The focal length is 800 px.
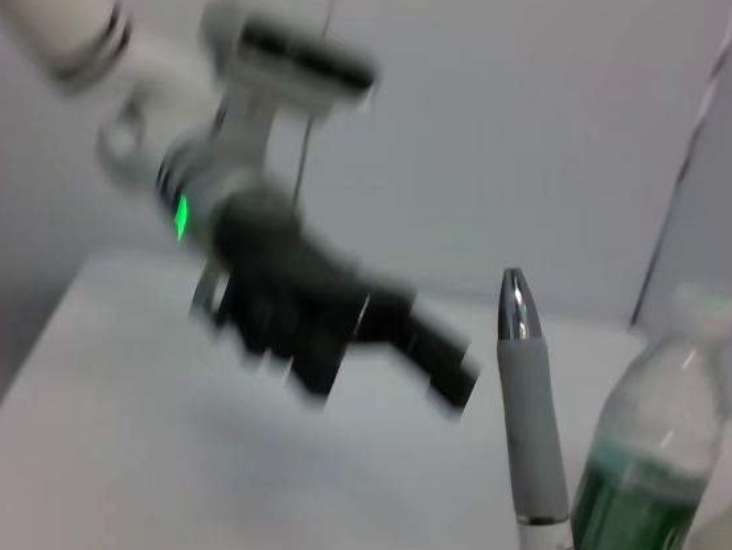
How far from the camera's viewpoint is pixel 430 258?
86.4 centimetres

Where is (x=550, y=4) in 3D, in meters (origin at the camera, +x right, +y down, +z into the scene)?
(0.177, -0.260, 0.777)

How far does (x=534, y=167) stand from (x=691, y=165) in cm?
16.1

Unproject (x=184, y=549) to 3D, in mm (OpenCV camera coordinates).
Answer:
(-96, 145, 425)

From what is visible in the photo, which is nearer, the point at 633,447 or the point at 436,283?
the point at 633,447

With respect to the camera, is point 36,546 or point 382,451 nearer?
point 36,546

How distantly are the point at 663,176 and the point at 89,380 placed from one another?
0.61 meters

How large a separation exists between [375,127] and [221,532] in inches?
18.64

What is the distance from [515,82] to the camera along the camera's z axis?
80.3 cm

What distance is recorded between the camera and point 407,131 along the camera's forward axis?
0.81 metres

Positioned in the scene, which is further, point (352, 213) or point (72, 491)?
point (352, 213)

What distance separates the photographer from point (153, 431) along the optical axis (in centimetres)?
52.4

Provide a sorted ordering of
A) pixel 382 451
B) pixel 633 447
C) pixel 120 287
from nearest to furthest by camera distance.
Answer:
pixel 633 447, pixel 382 451, pixel 120 287

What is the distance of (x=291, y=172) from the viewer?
814 mm

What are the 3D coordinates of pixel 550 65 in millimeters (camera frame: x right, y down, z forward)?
(183, -208, 800)

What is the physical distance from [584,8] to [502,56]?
88 mm

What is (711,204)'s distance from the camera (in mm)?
797

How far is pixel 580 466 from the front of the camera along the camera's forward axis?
596mm

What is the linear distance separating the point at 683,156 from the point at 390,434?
0.48 meters

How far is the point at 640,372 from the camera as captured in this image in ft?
1.32

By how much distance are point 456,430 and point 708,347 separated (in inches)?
10.08

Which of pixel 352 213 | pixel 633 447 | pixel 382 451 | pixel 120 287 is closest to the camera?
pixel 633 447

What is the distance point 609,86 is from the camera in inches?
32.02
